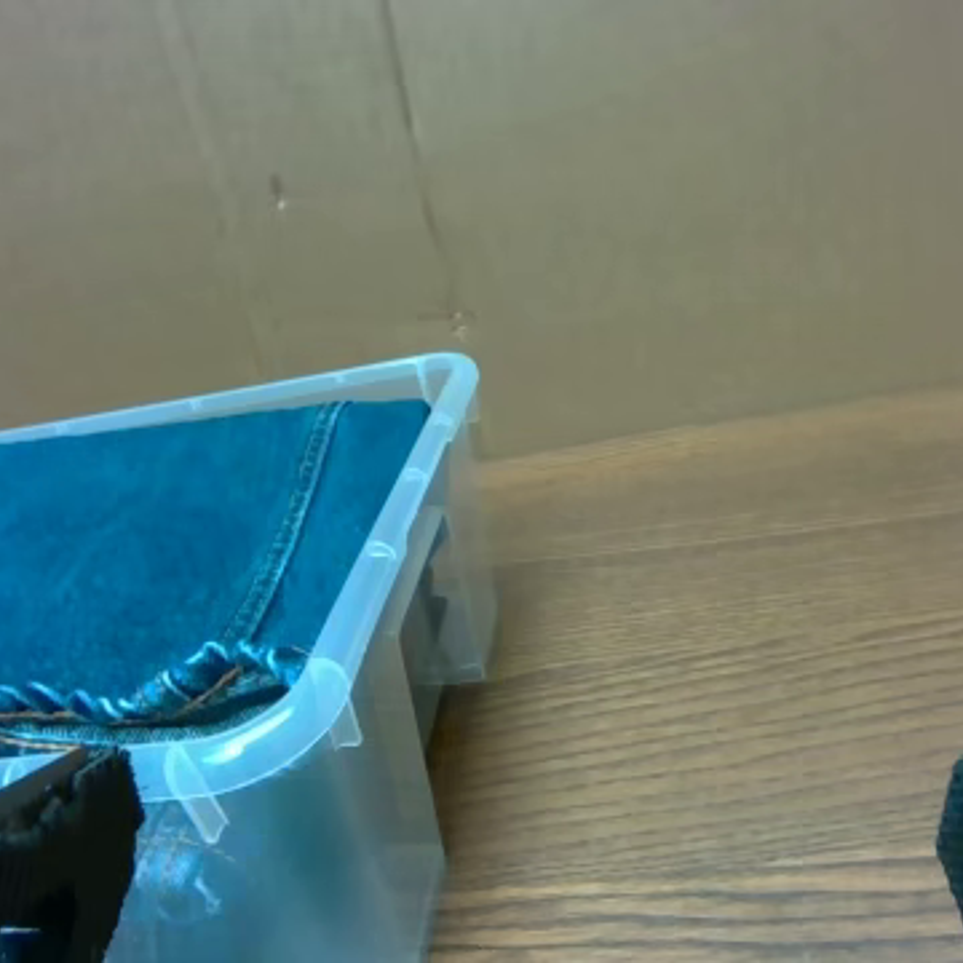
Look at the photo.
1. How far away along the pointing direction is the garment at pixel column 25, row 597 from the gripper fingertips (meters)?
0.190 meters
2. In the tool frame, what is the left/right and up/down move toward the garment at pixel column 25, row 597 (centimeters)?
18.5 centimeters to the left, then 9.6 centimeters down
